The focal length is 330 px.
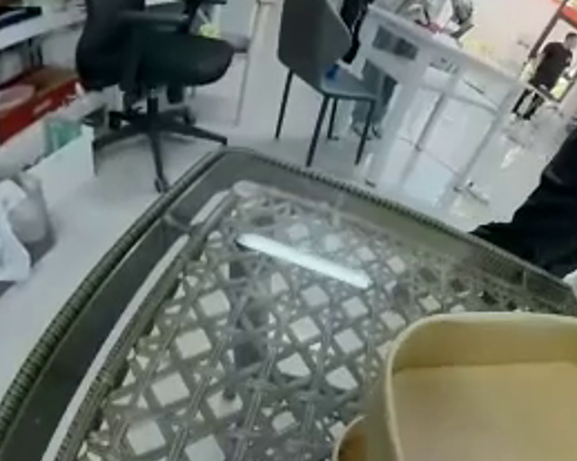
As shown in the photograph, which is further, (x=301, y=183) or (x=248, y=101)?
(x=248, y=101)

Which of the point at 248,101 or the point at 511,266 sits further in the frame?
the point at 248,101

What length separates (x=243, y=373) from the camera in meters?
0.245

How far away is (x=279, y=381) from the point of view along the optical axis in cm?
24.3

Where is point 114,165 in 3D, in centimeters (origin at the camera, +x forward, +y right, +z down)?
(154.2, -75.8, -30.2)

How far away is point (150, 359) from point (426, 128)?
8.045ft

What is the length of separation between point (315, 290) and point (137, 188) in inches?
51.69

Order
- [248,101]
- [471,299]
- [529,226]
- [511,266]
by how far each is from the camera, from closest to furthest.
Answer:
[471,299] < [511,266] < [529,226] < [248,101]

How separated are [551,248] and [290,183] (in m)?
0.706

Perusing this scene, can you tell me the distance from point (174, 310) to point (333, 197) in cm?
23.9

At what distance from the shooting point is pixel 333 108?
2058 millimetres

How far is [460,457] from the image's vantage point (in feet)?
0.328

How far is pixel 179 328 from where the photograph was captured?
26.6cm

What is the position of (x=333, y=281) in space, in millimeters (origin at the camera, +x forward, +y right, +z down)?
(332, 43, 50)

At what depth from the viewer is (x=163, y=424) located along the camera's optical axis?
20.8cm

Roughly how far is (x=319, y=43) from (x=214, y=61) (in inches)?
15.82

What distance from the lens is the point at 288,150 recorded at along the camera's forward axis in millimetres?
1891

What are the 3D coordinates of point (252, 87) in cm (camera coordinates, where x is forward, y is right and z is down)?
(251.8, -27.8, -100.8)

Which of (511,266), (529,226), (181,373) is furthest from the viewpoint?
(529,226)

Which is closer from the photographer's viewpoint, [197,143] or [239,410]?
[239,410]

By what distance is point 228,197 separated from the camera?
0.398 m

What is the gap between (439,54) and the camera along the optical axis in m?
1.396

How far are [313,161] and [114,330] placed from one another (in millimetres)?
1684
